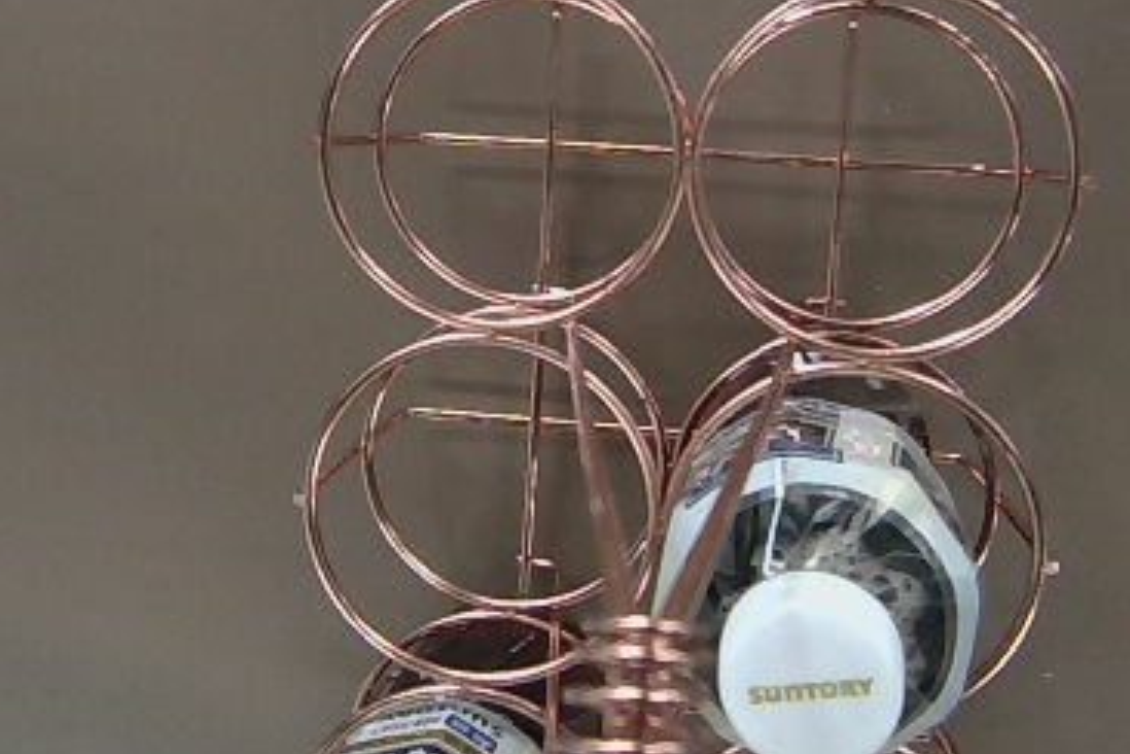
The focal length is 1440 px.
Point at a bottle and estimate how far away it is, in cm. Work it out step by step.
Position in the image: (838, 616)
Edge pixels: (721, 555), (973, 639)
Span in the image = sqrt((973 - 721)^2 + (639 - 555)^2) = 266 px
Actual span ≈ 5.5 cm
Distance = focal length * actual span / span in the image = 1440 * 5.5 / 266 = 29.8 cm
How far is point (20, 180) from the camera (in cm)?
48.8
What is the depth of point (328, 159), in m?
0.471
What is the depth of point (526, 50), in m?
0.461
